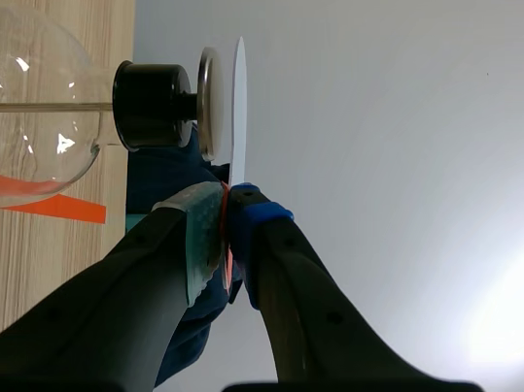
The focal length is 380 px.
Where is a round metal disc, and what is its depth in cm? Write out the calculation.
Location: (209, 79)
Edge pixels: (209, 48), (209, 160)
Size in the image = 160 - 48 = 112 px
True size ≈ 4.6 cm
Distance from the camera = focal length · true size / size in the image = 380 · 4.6 / 112 = 15.6 cm
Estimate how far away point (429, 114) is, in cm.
99.0
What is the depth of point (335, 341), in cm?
6.2
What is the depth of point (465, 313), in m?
1.451
